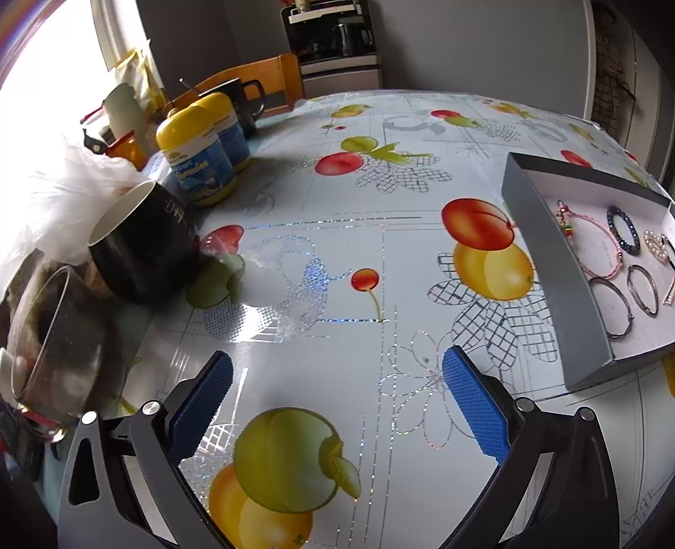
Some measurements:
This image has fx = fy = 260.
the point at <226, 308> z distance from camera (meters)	0.161
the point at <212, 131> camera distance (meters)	0.211
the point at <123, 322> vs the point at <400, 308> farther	point at <123, 322>
